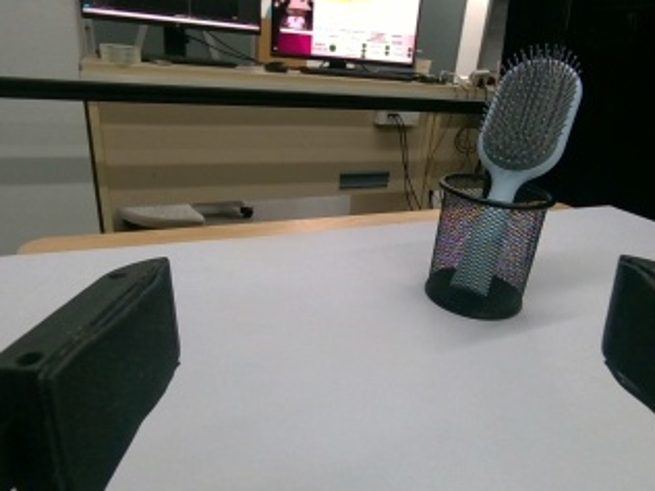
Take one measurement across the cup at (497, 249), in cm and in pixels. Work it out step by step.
Actual size ≈ 7.4 cm
Edge pixels: (435, 237), (533, 257)
Apparent size = √((533 - 435)² + (257 - 237)²) = 100 px
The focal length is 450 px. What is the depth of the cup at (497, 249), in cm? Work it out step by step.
Depth = focal length × actual size / apparent size = 450 × 7.4 / 100 = 33.3 cm
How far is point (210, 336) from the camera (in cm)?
30.2
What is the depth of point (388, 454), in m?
0.223
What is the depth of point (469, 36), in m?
3.581
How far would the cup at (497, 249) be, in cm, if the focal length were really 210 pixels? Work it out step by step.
Depth = focal length × actual size / apparent size = 210 × 7.4 / 100 = 15.5 cm
